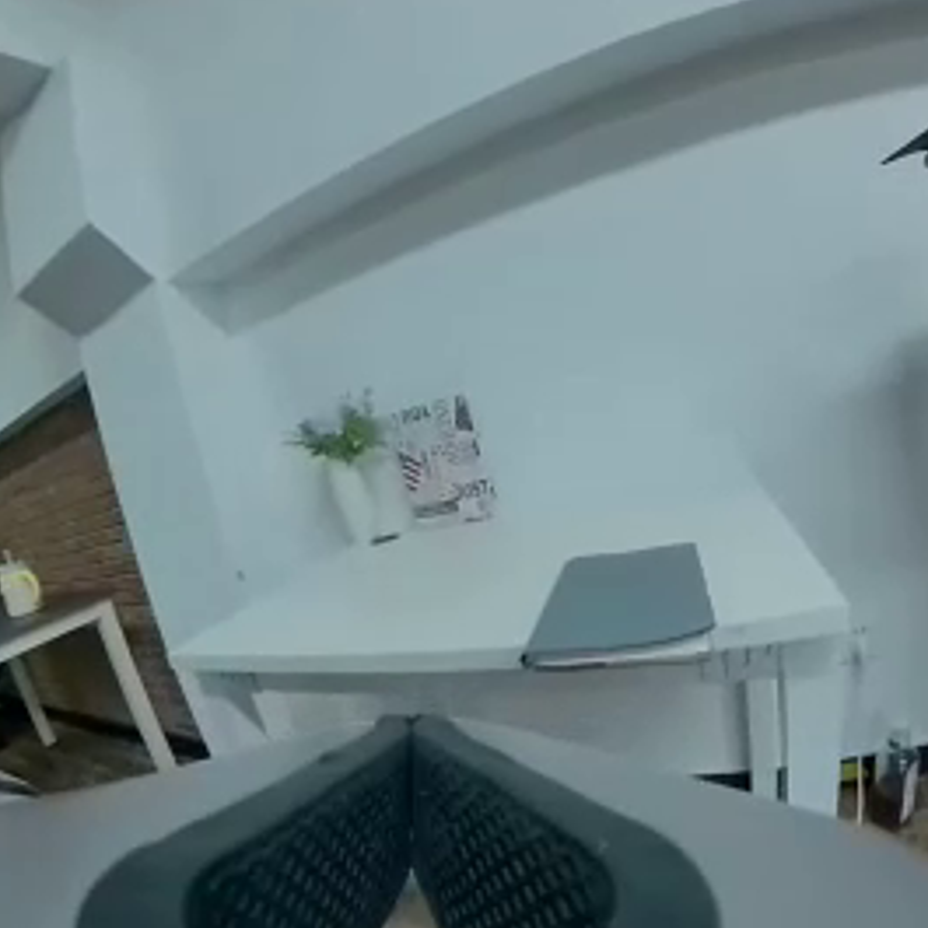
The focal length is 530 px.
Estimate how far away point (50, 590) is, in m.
2.064
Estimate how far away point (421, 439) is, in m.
1.066
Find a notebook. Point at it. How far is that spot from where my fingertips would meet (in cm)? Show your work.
Where the fingertips would meet: at (377, 704), depth ≈ 10.7 cm
Notebook: at (621, 600), depth ≈ 47.1 cm
Forward = object depth - fingertip depth = 47.1 - 10.7 = 36.4 cm
Right of the fingertips ≈ 20.7 cm
Down from the fingertips ≈ 8.4 cm
Straight-line distance = sqrt(forward^2 + right^2 + down^2) = sqrt(36.4^2 + 20.7^2 + 8.4^2) = 42.7 cm
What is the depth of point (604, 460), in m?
0.962
